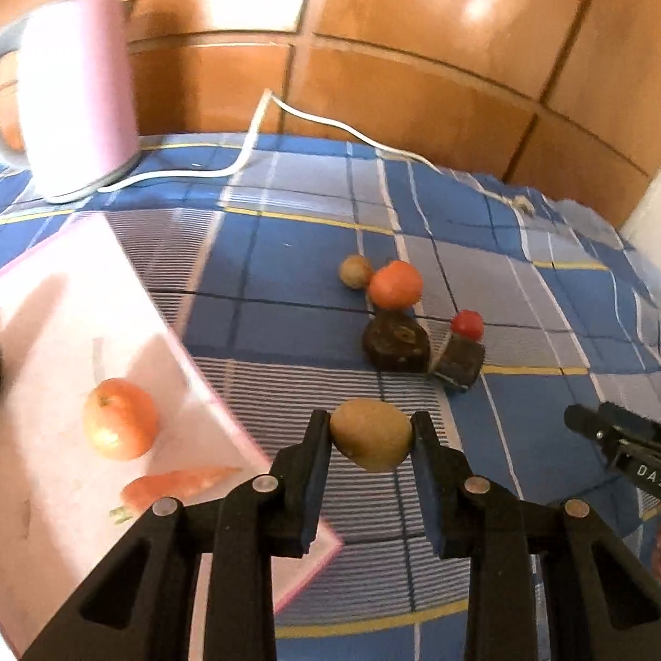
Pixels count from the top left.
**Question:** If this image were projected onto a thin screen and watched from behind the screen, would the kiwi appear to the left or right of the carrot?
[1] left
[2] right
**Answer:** 1

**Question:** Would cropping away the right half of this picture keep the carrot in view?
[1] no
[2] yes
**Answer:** 2

